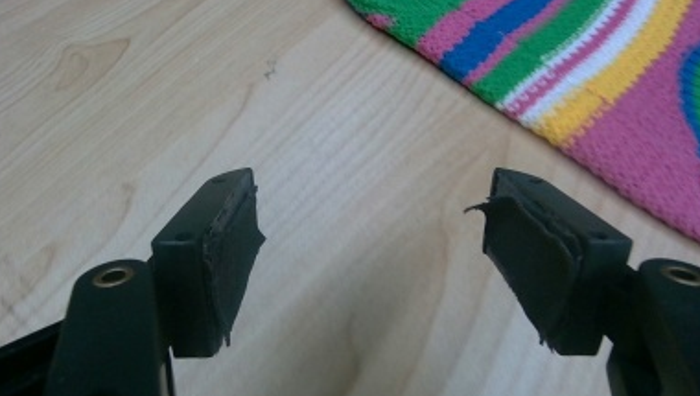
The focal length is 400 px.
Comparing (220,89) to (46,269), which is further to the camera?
(220,89)

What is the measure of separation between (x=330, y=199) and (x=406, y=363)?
0.06 meters

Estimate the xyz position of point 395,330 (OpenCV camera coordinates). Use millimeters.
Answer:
(15, 44, 133)

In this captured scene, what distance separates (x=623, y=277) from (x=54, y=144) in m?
0.19

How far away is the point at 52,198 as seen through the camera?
14.7 cm

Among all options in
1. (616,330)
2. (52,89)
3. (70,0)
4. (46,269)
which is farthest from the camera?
(70,0)

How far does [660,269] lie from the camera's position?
0.07m

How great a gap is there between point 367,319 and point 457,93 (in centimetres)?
10.6

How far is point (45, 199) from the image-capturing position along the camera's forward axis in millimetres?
147

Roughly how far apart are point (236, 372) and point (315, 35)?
14.9 cm

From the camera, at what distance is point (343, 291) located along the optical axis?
5.42 inches

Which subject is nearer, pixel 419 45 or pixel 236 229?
pixel 236 229

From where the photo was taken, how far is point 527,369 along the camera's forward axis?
0.13m

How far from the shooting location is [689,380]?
0.05 meters

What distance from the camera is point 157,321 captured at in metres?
0.06

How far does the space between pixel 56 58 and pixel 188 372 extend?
0.15 m

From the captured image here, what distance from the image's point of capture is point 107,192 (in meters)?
0.15

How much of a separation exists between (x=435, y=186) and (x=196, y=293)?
0.11 meters

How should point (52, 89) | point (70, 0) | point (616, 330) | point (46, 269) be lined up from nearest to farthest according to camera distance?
point (616, 330) → point (46, 269) → point (52, 89) → point (70, 0)

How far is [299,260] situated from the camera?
0.14m

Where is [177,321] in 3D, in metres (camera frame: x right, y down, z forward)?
(-0.033, 0.023, 0.075)

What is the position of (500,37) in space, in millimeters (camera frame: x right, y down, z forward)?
(69, -73, 183)

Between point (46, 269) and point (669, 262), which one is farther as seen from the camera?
point (46, 269)
